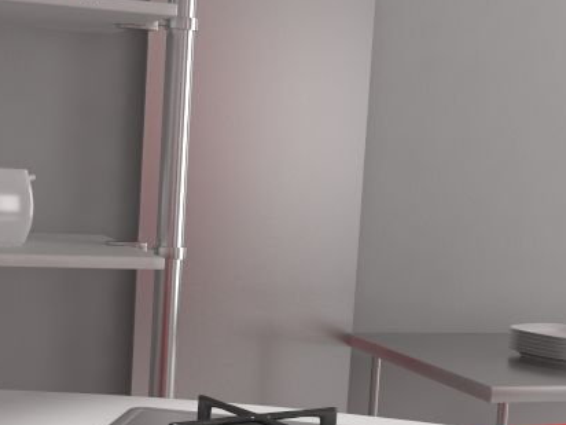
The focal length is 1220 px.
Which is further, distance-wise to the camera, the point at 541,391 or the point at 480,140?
the point at 480,140

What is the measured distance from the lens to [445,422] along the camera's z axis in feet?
11.3

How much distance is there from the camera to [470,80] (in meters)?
3.39

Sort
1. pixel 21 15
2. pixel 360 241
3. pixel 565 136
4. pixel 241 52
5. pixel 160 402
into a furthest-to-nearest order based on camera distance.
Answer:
1. pixel 565 136
2. pixel 360 241
3. pixel 241 52
4. pixel 21 15
5. pixel 160 402

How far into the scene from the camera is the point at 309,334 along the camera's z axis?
318cm

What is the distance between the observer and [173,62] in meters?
2.72

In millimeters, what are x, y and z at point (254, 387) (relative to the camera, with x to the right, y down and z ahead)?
(-73, 452, 3135)

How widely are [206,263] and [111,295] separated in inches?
9.9

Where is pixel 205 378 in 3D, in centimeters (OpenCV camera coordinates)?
(-20, 42, 308)

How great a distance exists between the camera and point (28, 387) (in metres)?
2.98

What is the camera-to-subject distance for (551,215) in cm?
352

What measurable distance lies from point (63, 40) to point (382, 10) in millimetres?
861

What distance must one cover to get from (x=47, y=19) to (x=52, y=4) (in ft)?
1.06

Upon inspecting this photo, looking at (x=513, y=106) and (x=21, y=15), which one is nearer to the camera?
(x=21, y=15)

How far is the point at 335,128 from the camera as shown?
125 inches

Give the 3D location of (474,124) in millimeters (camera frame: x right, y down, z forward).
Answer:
(527, -240, 3404)

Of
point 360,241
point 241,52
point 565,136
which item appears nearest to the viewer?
point 241,52

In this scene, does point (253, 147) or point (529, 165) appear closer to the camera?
point (253, 147)

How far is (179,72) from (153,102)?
0.28 meters

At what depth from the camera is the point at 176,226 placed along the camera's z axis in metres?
2.74

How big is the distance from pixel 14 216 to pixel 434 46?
4.42 ft

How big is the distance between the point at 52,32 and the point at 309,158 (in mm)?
718

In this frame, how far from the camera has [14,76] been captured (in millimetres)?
2916
